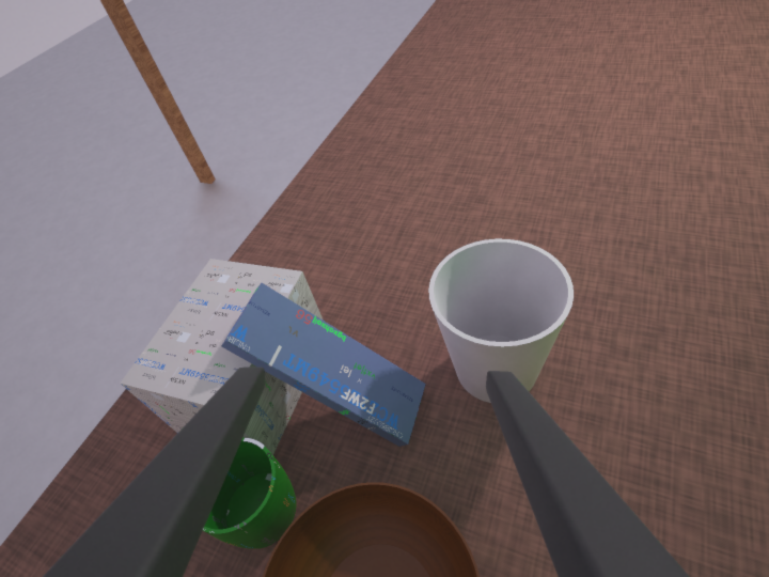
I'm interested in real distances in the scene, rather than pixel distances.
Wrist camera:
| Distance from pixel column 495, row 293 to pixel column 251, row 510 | 228 mm |
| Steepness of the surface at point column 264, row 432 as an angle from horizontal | 90 deg |
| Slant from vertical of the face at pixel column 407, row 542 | 54 deg |
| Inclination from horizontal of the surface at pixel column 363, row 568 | 0 deg |
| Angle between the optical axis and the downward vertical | 42 deg |
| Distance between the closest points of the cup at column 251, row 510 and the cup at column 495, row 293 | 130 mm |
